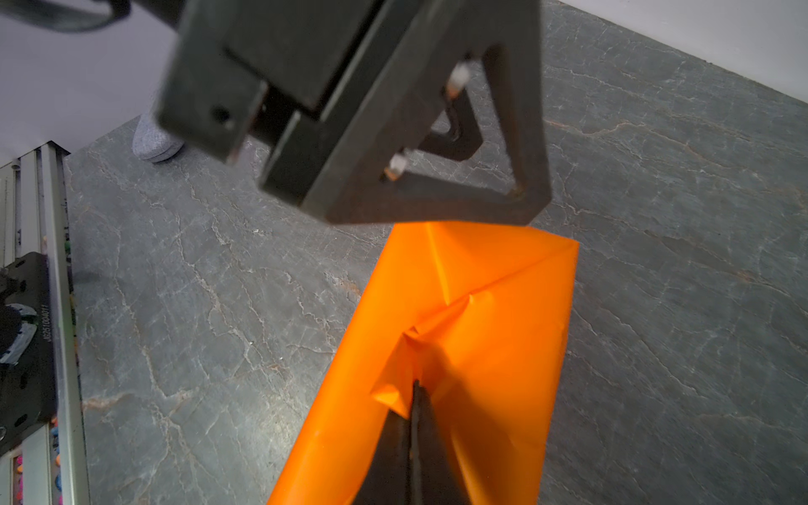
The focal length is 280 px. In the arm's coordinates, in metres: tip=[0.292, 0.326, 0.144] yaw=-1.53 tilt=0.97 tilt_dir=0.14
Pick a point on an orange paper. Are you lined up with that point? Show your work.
Orange paper: pixel (461, 320)
Spot straight below the gripper: (432, 405)
Error right in the image ≈ 0.021 m
Error up in the image ≈ 0.025 m
Image right, in the arm's axes = (cos(yaw), sin(yaw)) = (cos(-1.53), sin(-1.53)) = (0.041, -0.999)
Image up, in the arm's axes = (-sin(yaw), cos(yaw)) = (0.999, 0.041)
Move = error right × image right + error up × image up = 0.021 × (0.041, -0.999) + 0.025 × (0.999, 0.041) = (0.026, -0.020) m
Target = tip + move = (0.292, 0.326) + (0.026, -0.020) = (0.318, 0.306) m
Distance to move = √(0.026² + (-0.020)²) = 0.033 m
Lined up (within 0.02 m)? 0.033 ≥ 0.02, so no
